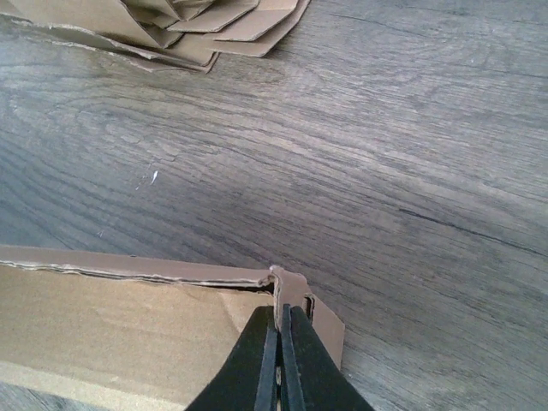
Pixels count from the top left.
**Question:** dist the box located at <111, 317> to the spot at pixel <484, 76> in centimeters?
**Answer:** 25.7 cm

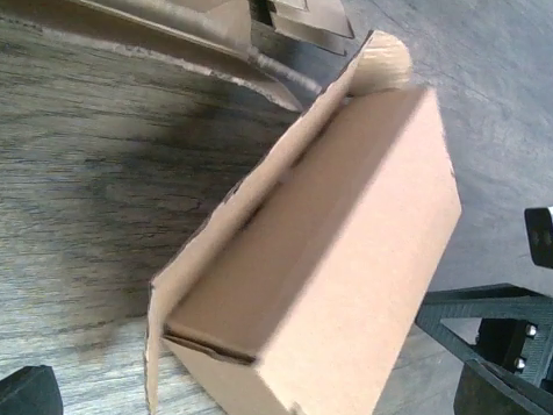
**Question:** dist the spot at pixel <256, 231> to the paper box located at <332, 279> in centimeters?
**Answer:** 3.9 cm

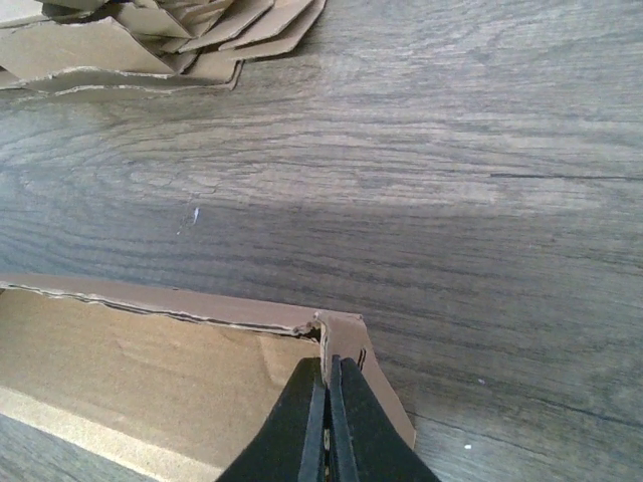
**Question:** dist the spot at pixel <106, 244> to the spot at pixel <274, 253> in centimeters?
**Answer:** 15.0 cm

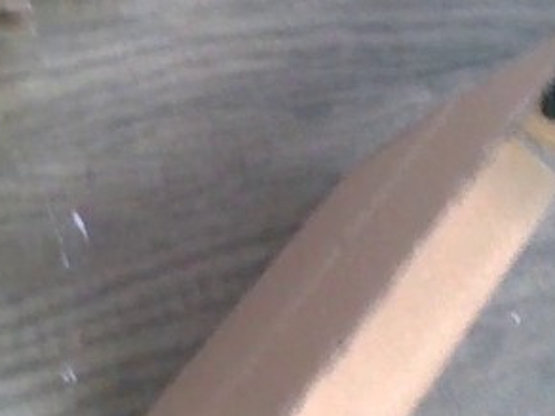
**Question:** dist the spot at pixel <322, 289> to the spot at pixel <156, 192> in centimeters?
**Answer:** 11.6 cm

